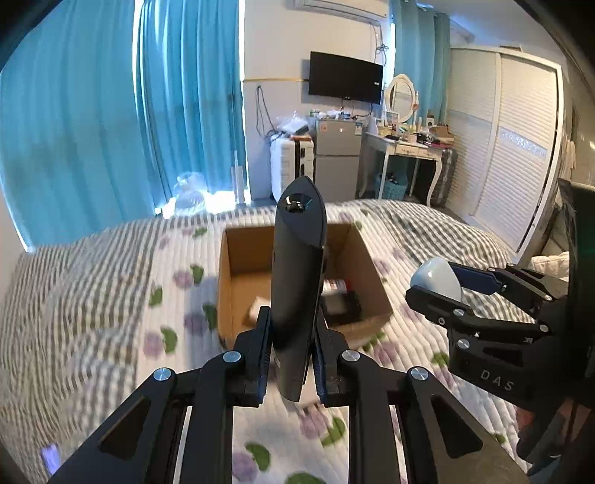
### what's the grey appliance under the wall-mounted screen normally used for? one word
refrigeration

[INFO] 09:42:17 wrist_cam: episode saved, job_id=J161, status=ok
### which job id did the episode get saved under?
J161

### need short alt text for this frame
Gripper holding a long black object in a bedroom

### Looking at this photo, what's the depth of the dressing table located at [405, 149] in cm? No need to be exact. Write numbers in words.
one hundred sixty-five centimetres

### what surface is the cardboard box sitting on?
a bed with a floral quilted cover

